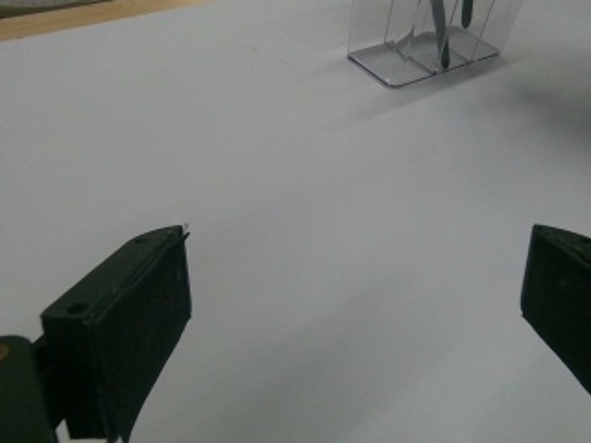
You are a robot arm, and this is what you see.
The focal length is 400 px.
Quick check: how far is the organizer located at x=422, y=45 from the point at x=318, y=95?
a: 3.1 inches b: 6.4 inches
a
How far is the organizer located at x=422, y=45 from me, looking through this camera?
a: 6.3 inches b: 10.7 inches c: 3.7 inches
b
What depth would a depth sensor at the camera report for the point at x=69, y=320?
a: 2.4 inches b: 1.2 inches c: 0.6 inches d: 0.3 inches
a
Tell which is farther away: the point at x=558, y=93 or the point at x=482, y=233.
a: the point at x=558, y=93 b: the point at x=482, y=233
a
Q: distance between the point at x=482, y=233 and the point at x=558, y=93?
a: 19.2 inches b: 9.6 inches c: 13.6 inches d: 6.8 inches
d
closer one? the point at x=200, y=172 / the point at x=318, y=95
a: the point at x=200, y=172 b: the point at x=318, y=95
a
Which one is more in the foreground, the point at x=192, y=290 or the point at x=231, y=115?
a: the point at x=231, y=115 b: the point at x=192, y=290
b
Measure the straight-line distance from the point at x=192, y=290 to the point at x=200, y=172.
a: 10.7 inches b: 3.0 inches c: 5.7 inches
b
